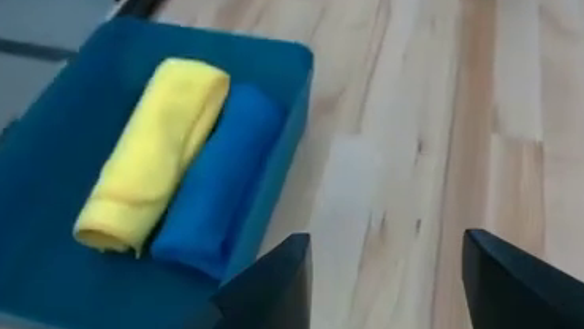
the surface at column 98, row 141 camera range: 446 millimetres.
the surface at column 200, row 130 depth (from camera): 406 millimetres.
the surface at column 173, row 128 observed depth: 395 millimetres.
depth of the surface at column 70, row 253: 386 millimetres.
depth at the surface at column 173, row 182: 378 millimetres.
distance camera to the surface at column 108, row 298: 362 millimetres.
